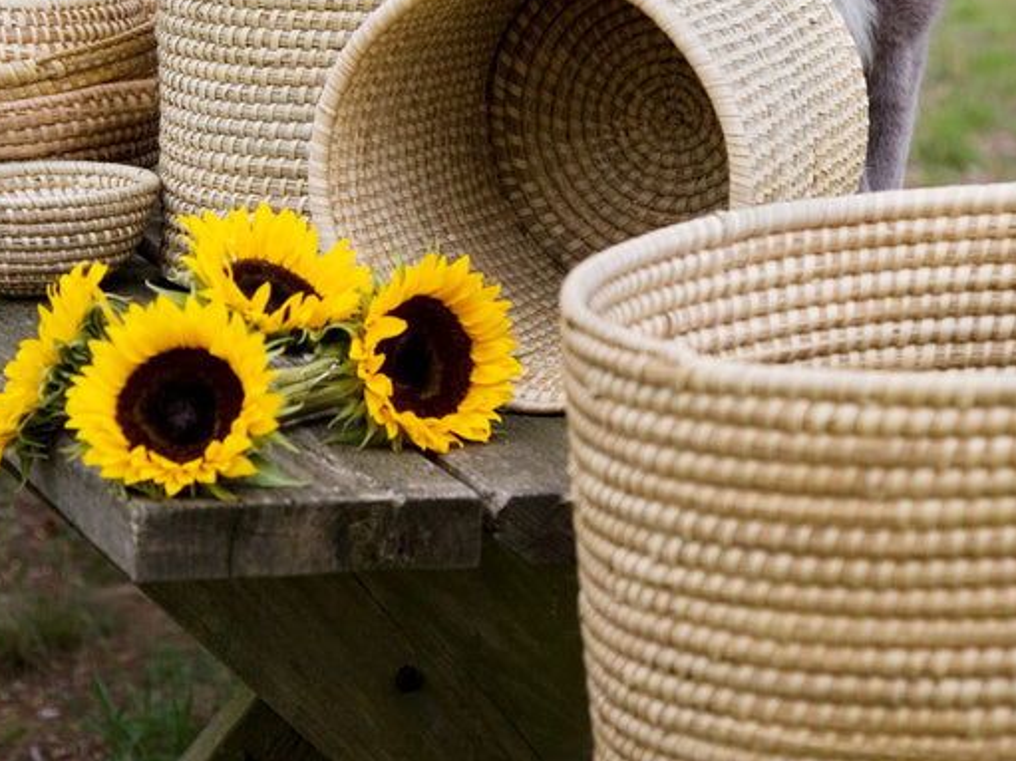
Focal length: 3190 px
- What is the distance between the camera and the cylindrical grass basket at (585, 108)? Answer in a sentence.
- In camera coordinates, the cylindrical grass basket at (585, 108) has a depth of 2.01 metres.
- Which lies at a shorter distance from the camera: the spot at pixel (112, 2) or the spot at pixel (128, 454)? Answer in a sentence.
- Of the spot at pixel (112, 2) and the spot at pixel (128, 454), the lower depth value goes to the spot at pixel (128, 454).
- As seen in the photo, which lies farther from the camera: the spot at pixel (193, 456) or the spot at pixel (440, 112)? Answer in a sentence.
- Of the spot at pixel (193, 456) and the spot at pixel (440, 112), the more distant from the viewpoint is the spot at pixel (440, 112).
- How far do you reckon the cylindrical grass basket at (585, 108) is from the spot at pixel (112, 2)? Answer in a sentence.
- The distance of the cylindrical grass basket at (585, 108) from the spot at pixel (112, 2) is about 0.31 metres.
